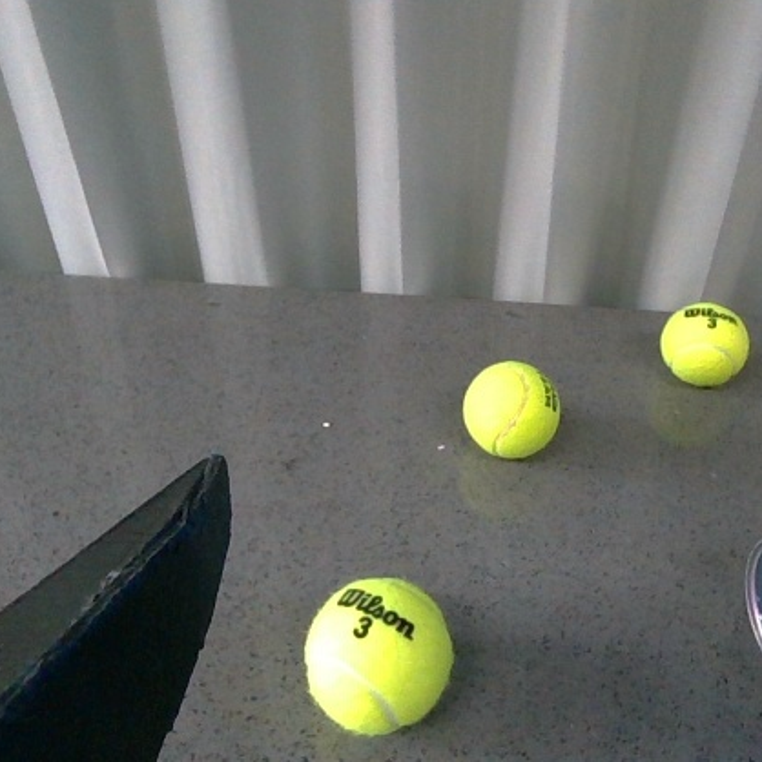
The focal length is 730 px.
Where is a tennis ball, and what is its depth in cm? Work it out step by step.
Pixel: (380, 653)
Endpoints: (305, 656), (453, 656)
Apparent size = 453 - 305 = 148 px
Physical size ≈ 6.6 cm
Depth = focal length · physical size / apparent size = 730 · 6.6 / 148 = 32.6 cm
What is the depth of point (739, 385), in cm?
61.1
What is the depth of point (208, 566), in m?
0.092
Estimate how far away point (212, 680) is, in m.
0.353
